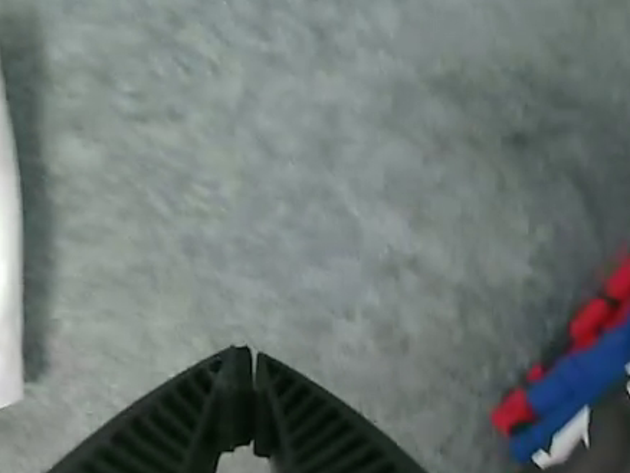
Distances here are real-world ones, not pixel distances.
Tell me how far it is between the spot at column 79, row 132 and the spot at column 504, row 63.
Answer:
about 17.0 cm
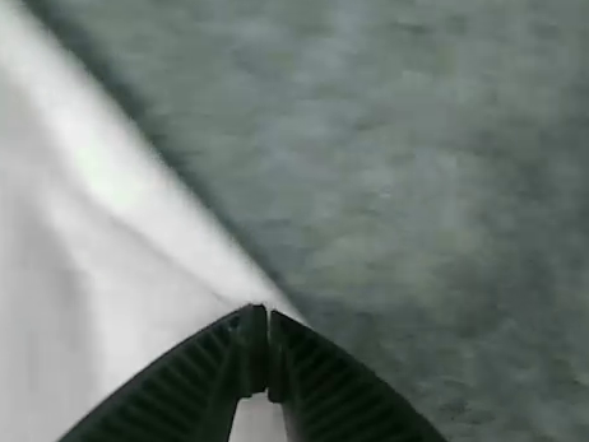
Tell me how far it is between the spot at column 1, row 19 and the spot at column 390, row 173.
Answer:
about 8.0 cm
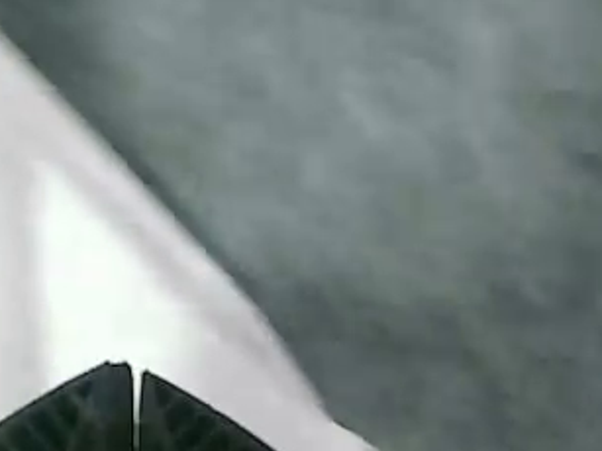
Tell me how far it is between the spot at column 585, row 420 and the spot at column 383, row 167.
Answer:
about 7.2 cm
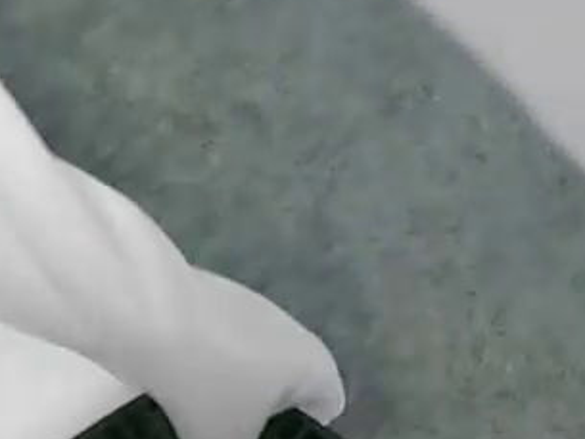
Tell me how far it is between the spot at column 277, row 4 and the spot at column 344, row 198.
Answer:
about 6.7 cm
